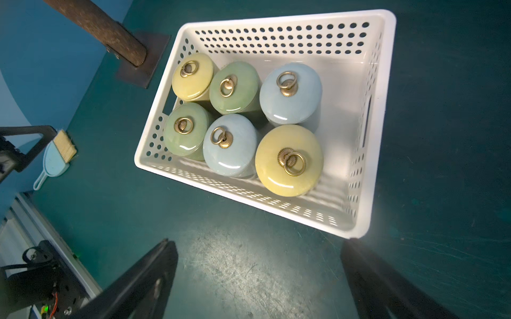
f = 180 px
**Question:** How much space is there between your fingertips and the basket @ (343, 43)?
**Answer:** The gap is 0.302 m.

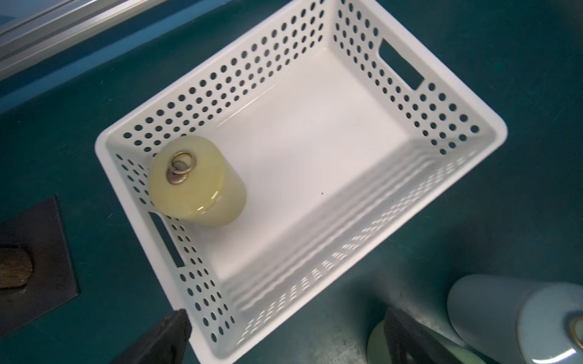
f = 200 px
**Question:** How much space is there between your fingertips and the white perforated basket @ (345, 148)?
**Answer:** The gap is 0.228 m.

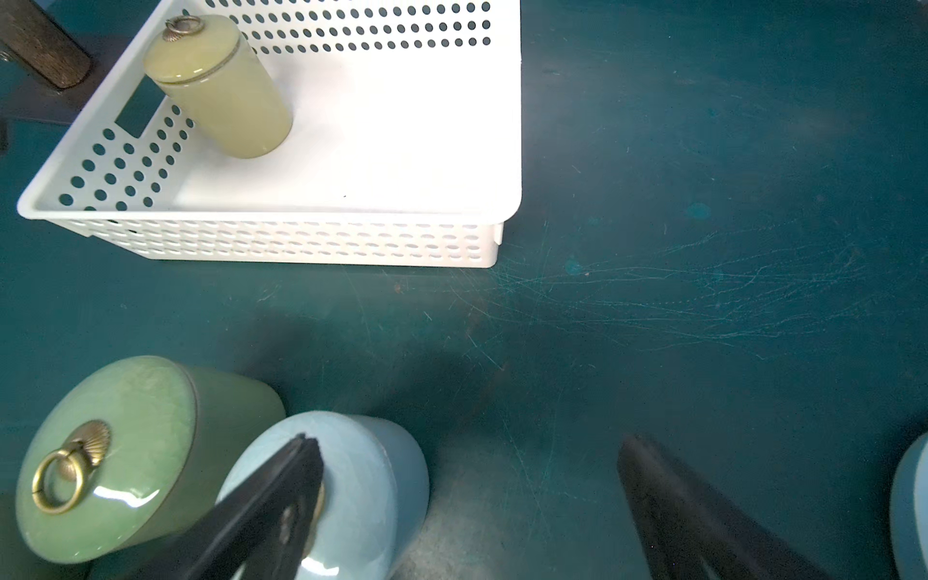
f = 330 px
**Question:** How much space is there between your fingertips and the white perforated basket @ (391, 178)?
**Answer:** The gap is 0.272 m.

